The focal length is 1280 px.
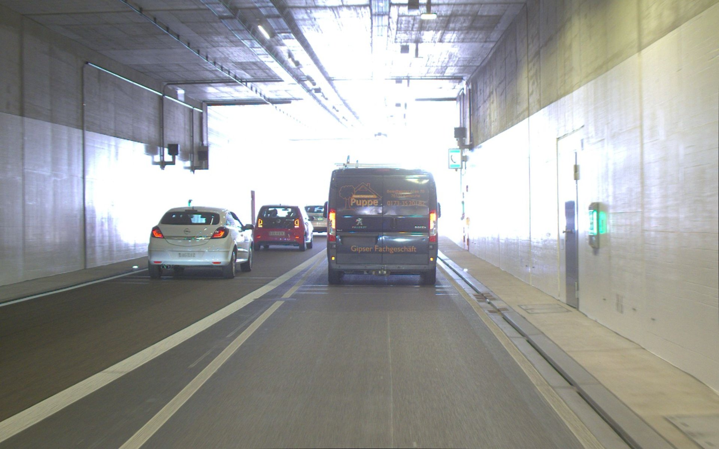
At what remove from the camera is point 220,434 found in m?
8.66

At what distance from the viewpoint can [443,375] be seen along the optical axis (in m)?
11.8

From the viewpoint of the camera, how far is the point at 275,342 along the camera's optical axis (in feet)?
47.1

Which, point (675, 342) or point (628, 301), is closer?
point (675, 342)

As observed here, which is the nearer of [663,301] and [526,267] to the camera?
[663,301]

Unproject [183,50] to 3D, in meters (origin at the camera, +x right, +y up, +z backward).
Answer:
(-3.96, 3.85, -29.31)

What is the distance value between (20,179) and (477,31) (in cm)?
990

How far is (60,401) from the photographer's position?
10.1 m

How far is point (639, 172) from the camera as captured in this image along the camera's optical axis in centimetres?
1381

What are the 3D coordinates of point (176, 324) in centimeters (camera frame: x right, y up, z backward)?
(-227, -131, -1611)

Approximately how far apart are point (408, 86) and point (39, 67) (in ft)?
58.1

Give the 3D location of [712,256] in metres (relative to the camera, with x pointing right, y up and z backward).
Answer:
(2.94, -0.30, -10.60)

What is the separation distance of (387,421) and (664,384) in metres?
2.88

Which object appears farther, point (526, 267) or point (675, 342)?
point (526, 267)

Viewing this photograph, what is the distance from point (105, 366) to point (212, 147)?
103ft

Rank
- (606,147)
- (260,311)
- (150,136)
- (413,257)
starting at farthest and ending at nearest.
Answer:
(150,136) > (413,257) > (260,311) > (606,147)

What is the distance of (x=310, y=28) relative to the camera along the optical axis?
25885mm

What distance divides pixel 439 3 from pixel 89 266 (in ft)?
31.7

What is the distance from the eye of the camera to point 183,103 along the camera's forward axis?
38383 millimetres

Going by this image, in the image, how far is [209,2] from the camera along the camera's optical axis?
22306 millimetres

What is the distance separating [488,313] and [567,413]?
8.28m

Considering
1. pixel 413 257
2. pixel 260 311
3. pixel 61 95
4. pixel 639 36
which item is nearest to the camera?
pixel 639 36

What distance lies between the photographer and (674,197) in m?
12.0
